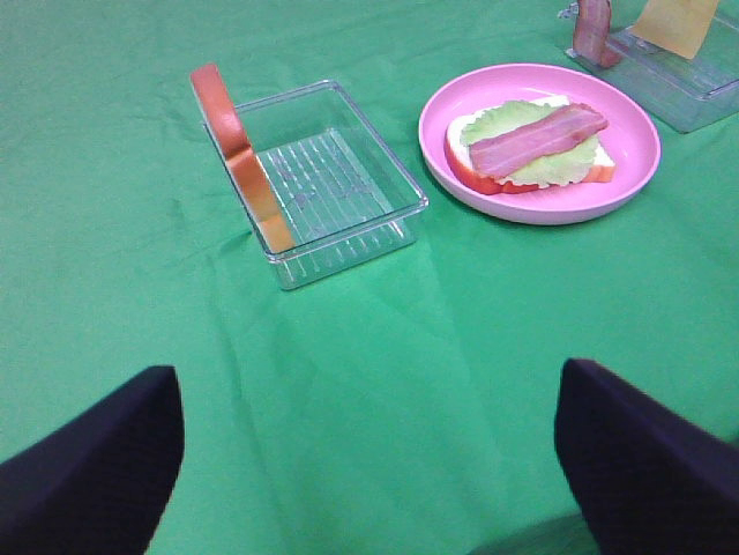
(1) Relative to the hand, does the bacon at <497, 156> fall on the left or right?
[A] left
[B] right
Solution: [B] right
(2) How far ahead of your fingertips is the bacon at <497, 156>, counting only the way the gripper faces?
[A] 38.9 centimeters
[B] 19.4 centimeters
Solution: [A] 38.9 centimeters
